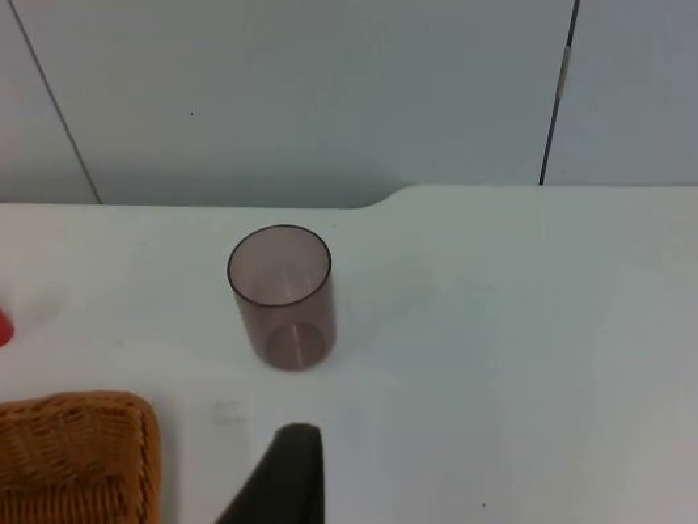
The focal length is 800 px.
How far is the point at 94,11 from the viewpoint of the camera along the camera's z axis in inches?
22.99

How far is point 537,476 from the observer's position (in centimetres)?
52.7

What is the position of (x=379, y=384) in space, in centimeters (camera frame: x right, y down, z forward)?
(2.2, 8.9, 57.9)

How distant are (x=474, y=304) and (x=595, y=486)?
0.164 meters

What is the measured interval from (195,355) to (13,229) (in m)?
0.223

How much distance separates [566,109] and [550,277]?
133 millimetres

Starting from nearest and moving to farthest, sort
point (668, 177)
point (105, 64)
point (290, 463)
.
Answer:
point (290, 463)
point (105, 64)
point (668, 177)

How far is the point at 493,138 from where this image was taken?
0.660 m

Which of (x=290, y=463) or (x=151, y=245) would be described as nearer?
(x=290, y=463)

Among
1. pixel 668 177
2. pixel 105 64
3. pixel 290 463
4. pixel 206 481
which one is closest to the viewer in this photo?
pixel 290 463

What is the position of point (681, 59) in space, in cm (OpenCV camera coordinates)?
(24.3, -14.8, 58.7)

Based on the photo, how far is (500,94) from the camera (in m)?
0.623

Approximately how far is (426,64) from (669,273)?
25.2cm

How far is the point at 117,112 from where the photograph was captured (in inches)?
26.03

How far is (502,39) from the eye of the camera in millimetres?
582

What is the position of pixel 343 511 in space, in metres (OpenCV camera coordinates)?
(-0.003, 0.162, 0.519)

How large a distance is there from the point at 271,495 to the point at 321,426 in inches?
18.76

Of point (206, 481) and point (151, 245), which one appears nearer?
point (206, 481)

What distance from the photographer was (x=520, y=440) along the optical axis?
1.785 feet

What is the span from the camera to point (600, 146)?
660 millimetres

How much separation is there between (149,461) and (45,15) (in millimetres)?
333

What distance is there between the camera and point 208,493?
0.532 metres
